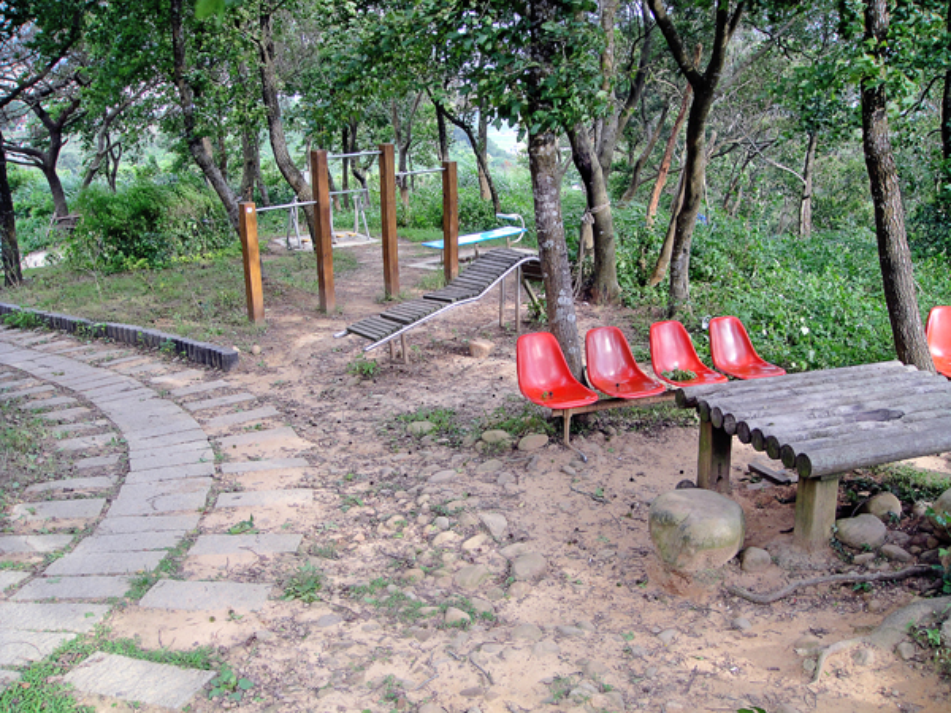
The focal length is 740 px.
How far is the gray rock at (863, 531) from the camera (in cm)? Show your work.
Edge pixels: (834, 533), (886, 532)
True span ≈ 24.5 cm
Apparent span = sqrt((886 - 834)^2 + (533 - 532)^2) = 52 px
Depth = focal length * true span / apparent span = 740 * 24.5 / 52 = 348.7 cm
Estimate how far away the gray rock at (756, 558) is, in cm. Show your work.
Edge pixels: (741, 559), (771, 559)
True span ≈ 14.0 cm
Apparent span = 771 - 741 = 30 px
Depth = focal length * true span / apparent span = 740 * 14.0 / 30 = 345.3 cm
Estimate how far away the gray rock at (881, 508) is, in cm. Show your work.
Edge pixels: (861, 508), (902, 508)
True span ≈ 20.1 cm
Apparent span = 902 - 861 = 41 px
Depth = focal length * true span / apparent span = 740 * 20.1 / 41 = 362.8 cm
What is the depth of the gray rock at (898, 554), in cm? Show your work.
Edge pixels: (881, 545), (909, 562)
True span ≈ 14.4 cm
Apparent span = sqrt((909 - 881)^2 + (562 - 545)^2) = 33 px
Depth = focal length * true span / apparent span = 740 * 14.4 / 33 = 322.9 cm
